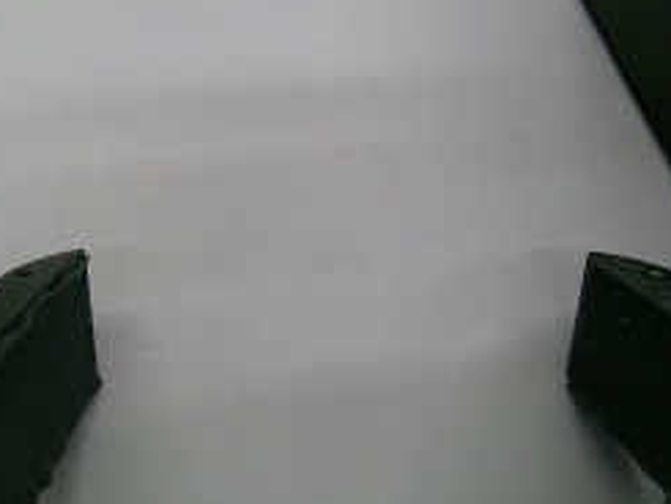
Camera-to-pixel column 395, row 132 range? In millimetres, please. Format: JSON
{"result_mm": 170}
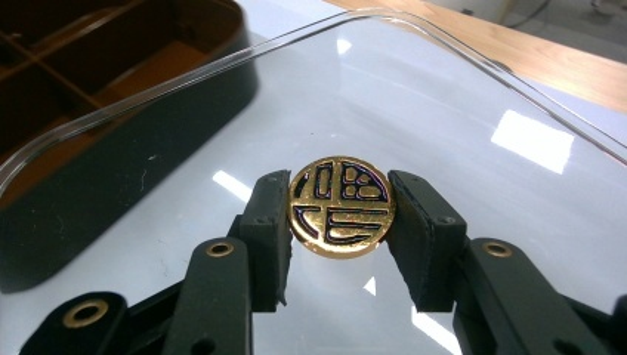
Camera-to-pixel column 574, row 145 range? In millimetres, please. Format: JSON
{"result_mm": 234}
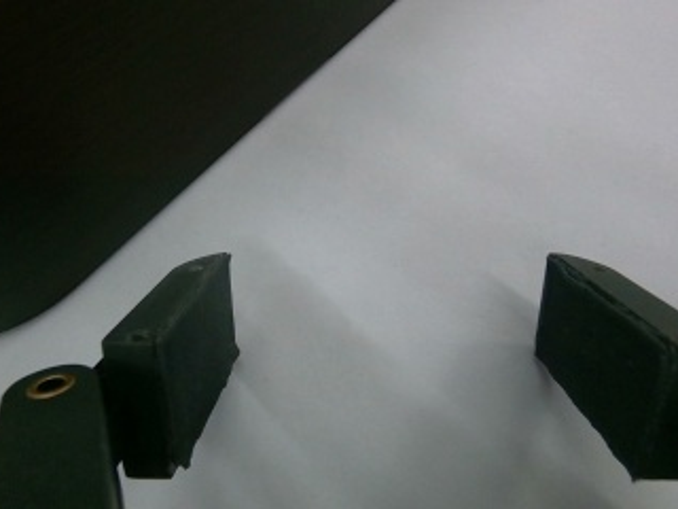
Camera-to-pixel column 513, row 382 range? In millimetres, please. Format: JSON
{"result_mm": 101}
